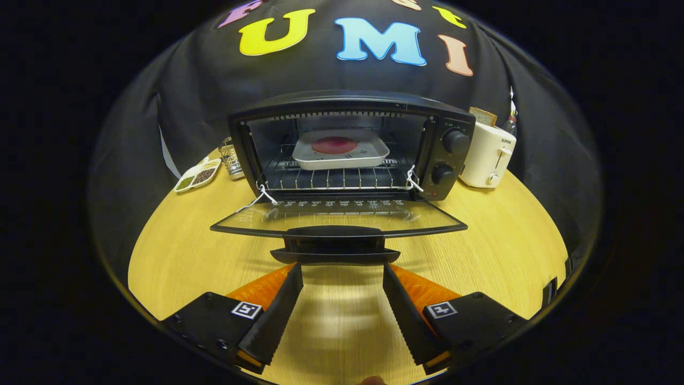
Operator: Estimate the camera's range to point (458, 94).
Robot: 51.0 cm
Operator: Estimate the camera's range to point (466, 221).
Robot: 20.1 cm
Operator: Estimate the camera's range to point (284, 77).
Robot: 45.2 cm
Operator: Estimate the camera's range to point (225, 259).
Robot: 15.0 cm
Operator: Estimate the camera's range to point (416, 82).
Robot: 49.6 cm
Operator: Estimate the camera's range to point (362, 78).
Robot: 49.0 cm
